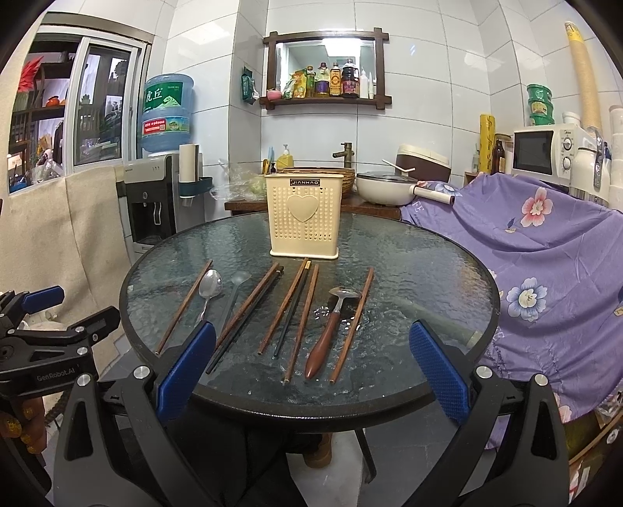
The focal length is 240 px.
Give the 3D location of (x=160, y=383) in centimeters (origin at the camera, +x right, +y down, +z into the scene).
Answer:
(-5.1, 4.5, 6.0)

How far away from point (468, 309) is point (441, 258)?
7.83 inches

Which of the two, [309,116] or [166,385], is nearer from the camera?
[166,385]

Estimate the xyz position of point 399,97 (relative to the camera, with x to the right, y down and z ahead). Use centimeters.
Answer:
(52.0, -90.8, 113.1)

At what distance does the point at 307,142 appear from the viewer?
1.337 meters

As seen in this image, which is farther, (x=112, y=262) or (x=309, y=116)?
(x=309, y=116)

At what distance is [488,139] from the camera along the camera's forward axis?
0.943 m

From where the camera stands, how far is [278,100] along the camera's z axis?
1.185 metres

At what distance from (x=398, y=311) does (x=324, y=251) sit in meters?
0.199

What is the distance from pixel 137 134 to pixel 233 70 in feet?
2.004

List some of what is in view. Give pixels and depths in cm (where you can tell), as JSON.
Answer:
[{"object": "water dispenser", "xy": [155, 194]}, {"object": "wooden-handled spoon", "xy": [328, 336], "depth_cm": 23.7}, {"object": "pot", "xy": [383, 187], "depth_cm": 92.6}, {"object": "metal spoon", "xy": [209, 286], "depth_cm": 32.7}, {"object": "grey ladle", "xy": [238, 282], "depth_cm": 37.0}, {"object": "cream perforated utensil holder", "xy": [303, 215], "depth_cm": 43.2}]

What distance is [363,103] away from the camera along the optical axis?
116.9 cm

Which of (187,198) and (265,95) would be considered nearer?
(187,198)

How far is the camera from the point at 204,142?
1036mm

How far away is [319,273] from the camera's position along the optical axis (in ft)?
1.329

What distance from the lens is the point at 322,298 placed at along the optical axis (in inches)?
13.19

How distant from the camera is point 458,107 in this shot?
106.5cm

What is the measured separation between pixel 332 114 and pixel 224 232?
41.21 inches
